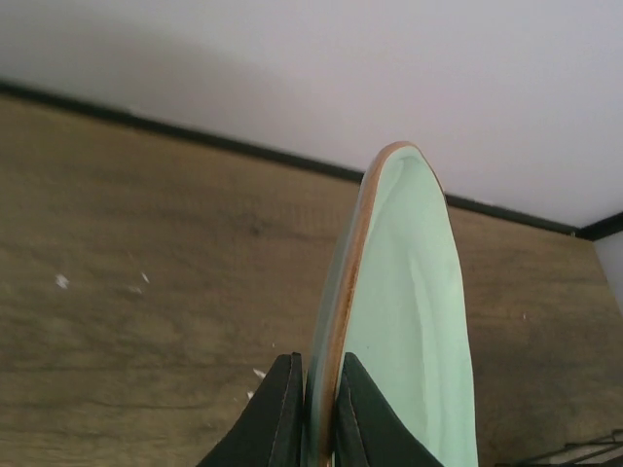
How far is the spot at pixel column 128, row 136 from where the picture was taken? 377 mm
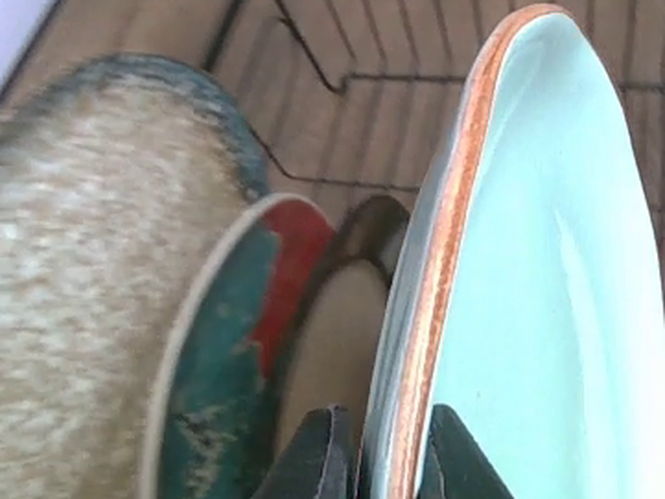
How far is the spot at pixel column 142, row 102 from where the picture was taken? 343 mm
